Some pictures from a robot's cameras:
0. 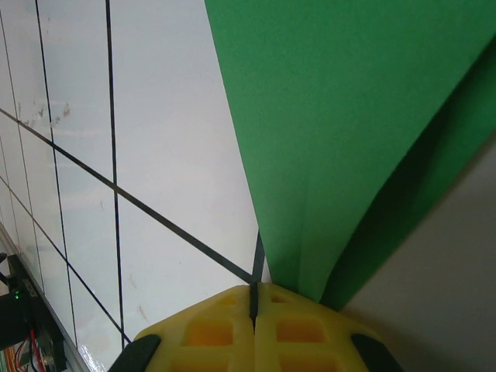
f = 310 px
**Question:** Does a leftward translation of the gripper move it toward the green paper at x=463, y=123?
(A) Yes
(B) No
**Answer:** B

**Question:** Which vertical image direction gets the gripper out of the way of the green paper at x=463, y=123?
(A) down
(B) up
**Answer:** A

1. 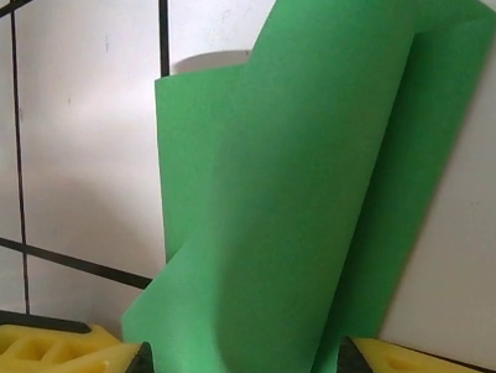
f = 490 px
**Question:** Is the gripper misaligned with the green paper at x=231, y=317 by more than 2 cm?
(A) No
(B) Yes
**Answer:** A

